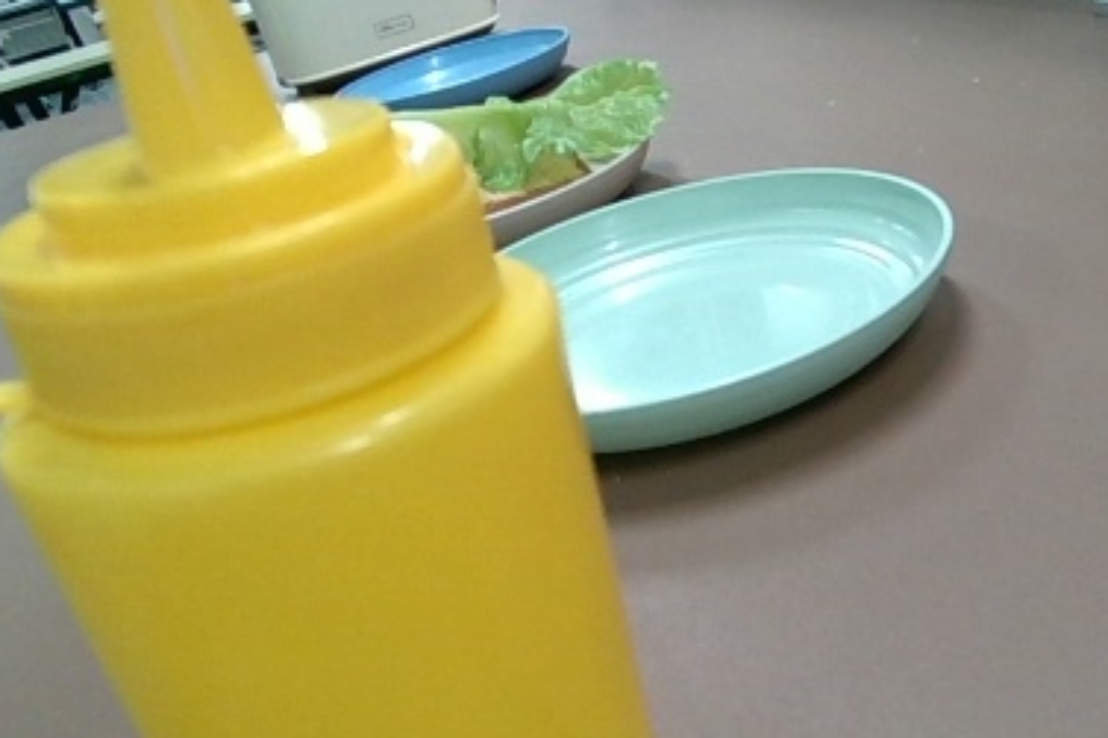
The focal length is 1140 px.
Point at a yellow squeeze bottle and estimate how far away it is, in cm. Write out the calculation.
Pixel: (371, 639)
Endpoints: (43, 539), (575, 416)
Size in the image = sqrt((575 - 43)^2 + (539 - 416)^2) = 546 px
Physical size ≈ 4.0 cm
Depth = focal length * physical size / size in the image = 1140 * 4.0 / 546 = 8.4 cm
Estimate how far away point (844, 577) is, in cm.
27.3
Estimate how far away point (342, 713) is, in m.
0.09
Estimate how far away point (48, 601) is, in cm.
35.9
